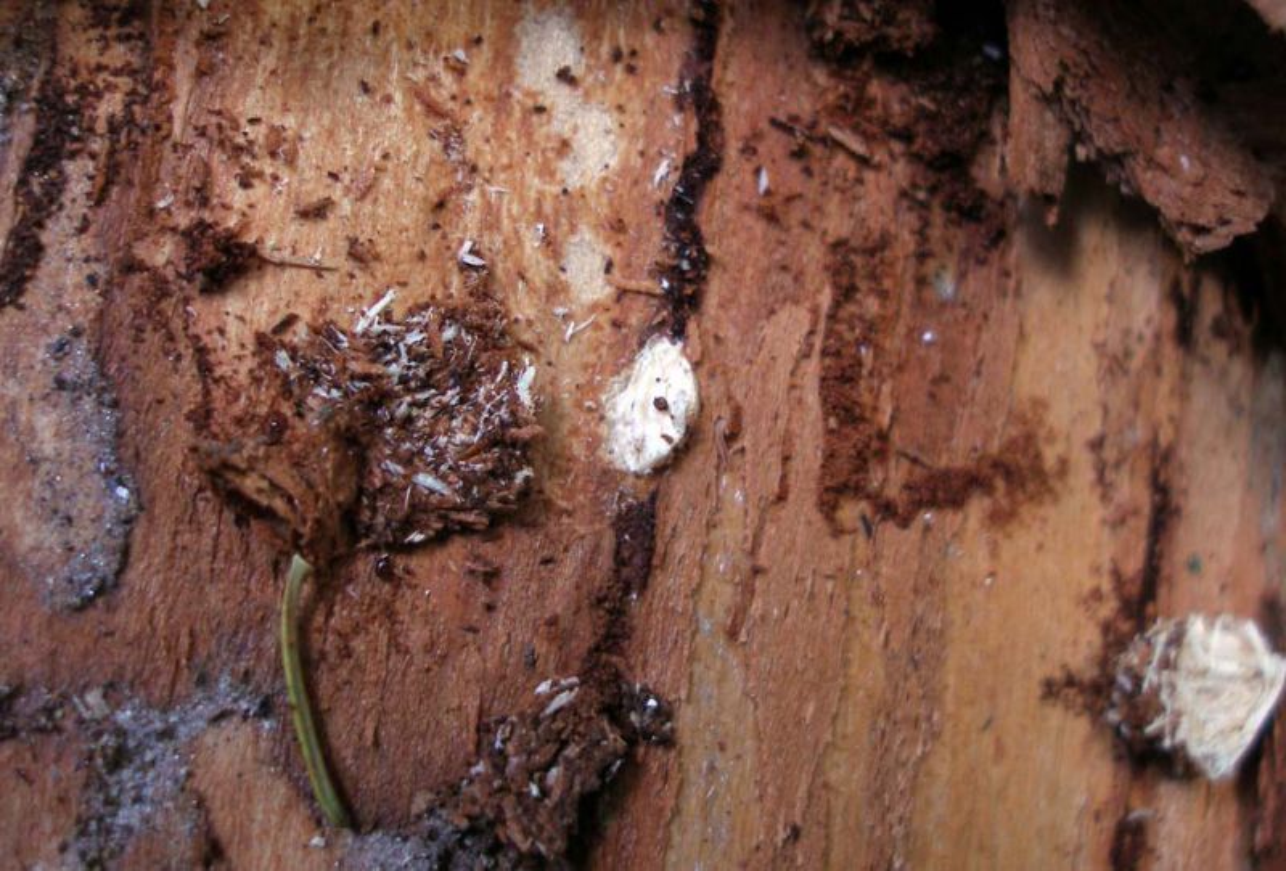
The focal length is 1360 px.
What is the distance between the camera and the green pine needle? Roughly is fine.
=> It's 9 cm away.
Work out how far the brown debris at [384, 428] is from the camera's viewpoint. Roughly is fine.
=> About 9 cm from the camera.
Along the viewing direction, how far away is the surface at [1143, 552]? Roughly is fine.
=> I'd estimate 11 cm.
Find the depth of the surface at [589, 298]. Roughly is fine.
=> 10 cm.
